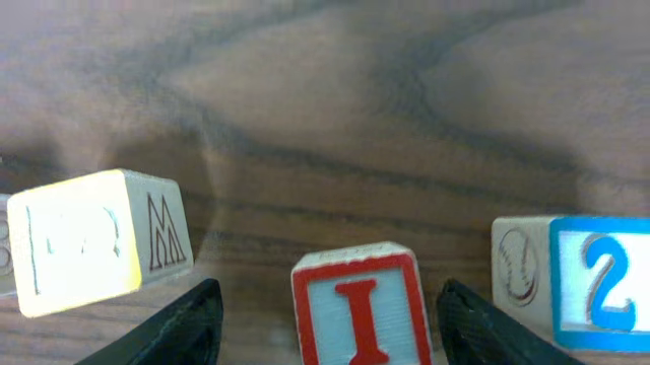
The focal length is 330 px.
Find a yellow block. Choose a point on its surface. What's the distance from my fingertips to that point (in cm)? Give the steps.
Where the fingertips would meet: pixel (324, 299), depth ≈ 9.5 cm
Yellow block: pixel (86, 238), depth ≈ 7.9 cm
Ahead = object depth − fingertip depth = 7.9 − 9.5 = -1.6 cm
Right of the fingertips ≈ -5.7 cm
Down from the fingertips ≈ -2.0 cm
Total distance = √(ahead² + right² + down²) = √((-1.6)² + (-5.7)² + (-2.0)²) = 6.2 cm
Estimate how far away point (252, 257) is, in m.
0.108
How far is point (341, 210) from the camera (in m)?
0.109
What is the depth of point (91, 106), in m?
0.115
